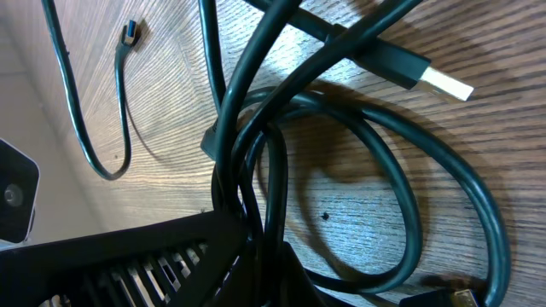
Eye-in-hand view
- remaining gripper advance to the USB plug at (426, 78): 7 mm
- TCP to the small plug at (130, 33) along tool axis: 137 mm
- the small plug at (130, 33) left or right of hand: left
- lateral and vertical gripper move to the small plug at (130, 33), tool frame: left by 98 mm, up by 67 mm
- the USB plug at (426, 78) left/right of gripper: right
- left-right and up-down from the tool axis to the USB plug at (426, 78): right by 44 mm, up by 58 mm
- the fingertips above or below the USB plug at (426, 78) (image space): below
